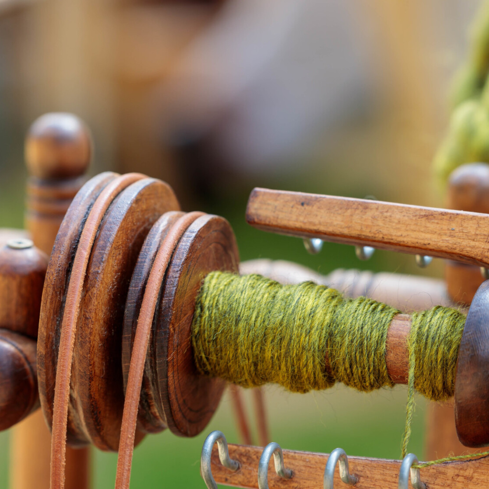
Quick sanity check: the grooved wooden pulley seen at <98, 304> more than 22 inches out from the camera?
No.
Could you estimate how far the green yarn on bobbin seen at <317, 340> is from the camera? Round it.
16 inches.
Distance of the wooden bobbin seen at <132, 313> from the lens? Round it.
15 inches.
what is distance between the green yarn on bobbin seen at <317, 340> and the grooved wooden pulley seen at <98, 304>
Round it.
3 inches.
What's the depth of pixel <155, 378> in this frame? Round it.
16 inches.
